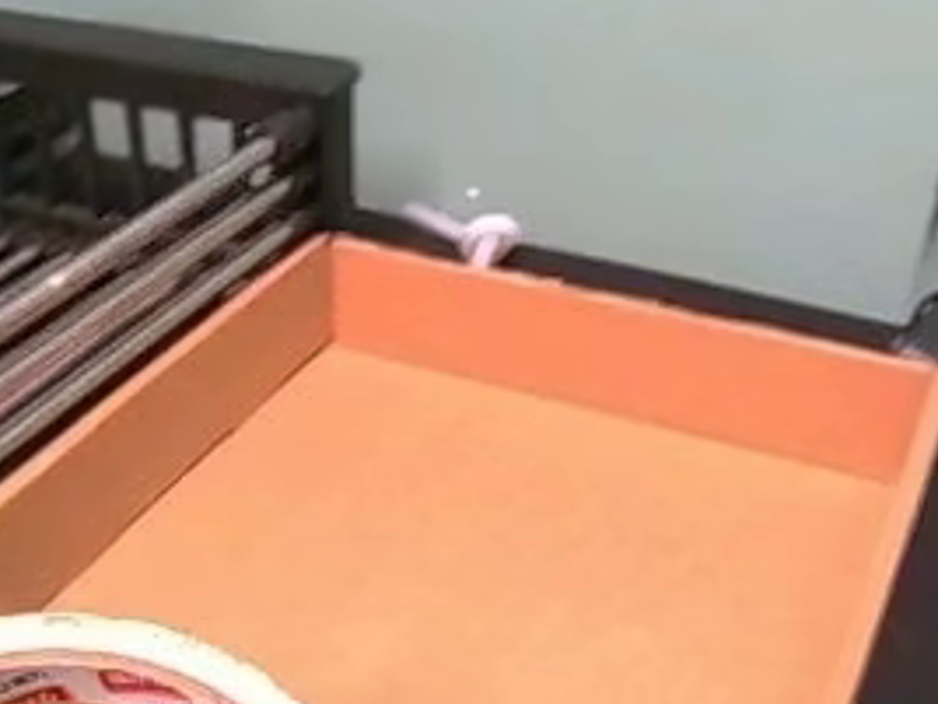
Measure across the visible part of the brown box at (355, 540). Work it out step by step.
Physical size ~ 19.9 cm
Edges: (57, 443), (848, 703)
Size in the image = sqrt((848 - 57)**2 + (703 - 443)**2) = 833 px
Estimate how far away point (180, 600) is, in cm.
36.1
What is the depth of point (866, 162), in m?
0.463
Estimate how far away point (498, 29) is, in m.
0.512
